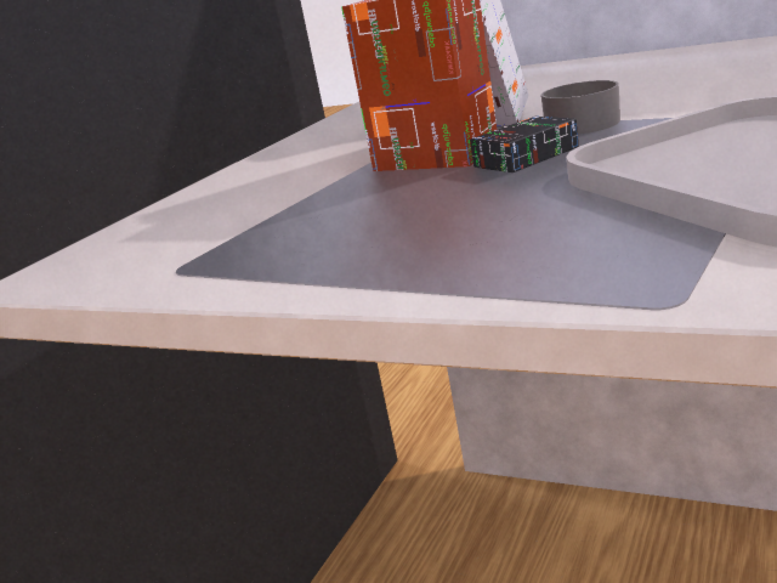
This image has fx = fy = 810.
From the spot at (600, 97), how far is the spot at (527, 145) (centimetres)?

11

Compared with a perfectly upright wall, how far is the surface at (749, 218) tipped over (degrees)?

1

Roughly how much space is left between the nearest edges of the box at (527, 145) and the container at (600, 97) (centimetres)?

3

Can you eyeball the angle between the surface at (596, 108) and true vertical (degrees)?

1

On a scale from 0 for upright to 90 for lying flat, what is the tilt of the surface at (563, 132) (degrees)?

0

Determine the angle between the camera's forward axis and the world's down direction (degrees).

68

